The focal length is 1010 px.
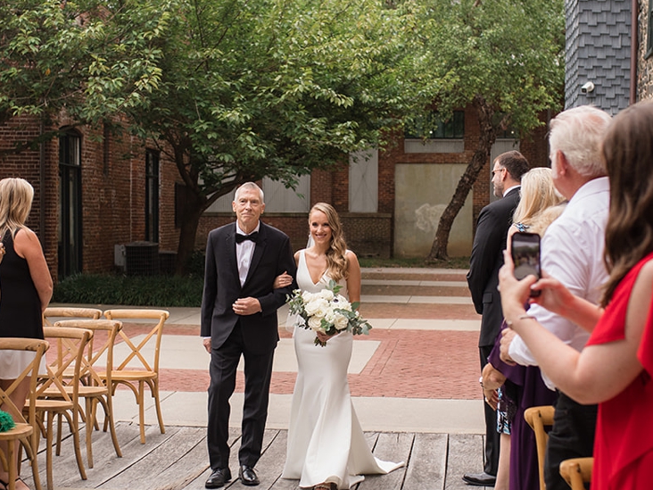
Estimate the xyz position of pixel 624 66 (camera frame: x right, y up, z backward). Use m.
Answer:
(4.81, 2.89, -16.40)

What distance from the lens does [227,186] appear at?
21.9m

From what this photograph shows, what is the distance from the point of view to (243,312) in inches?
275

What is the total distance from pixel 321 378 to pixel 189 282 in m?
14.2

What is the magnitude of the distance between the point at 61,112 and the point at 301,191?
15841 mm

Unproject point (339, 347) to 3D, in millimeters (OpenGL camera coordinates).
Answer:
(88, -701, -6931)

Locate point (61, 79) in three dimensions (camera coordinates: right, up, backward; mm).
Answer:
(-4691, 2918, -17836)

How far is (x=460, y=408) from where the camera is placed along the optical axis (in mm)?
9583

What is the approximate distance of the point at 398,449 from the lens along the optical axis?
7.96 metres

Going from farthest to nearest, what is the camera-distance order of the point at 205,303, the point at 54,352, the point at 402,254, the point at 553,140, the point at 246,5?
1. the point at 402,254
2. the point at 246,5
3. the point at 54,352
4. the point at 205,303
5. the point at 553,140

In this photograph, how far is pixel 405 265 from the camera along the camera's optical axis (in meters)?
30.8

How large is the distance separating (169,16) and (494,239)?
42.7ft

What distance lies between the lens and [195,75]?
19.6 m

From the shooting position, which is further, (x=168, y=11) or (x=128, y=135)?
(x=128, y=135)

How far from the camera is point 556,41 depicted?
29.4m

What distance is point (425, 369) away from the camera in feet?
39.7

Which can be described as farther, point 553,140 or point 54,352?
point 54,352

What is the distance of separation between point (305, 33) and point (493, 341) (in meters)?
15.2

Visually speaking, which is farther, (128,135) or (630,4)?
(128,135)

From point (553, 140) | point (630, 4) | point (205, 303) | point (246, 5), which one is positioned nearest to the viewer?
point (553, 140)

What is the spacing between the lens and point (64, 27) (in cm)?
1752

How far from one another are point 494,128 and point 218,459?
25557mm

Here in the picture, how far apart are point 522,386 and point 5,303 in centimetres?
353
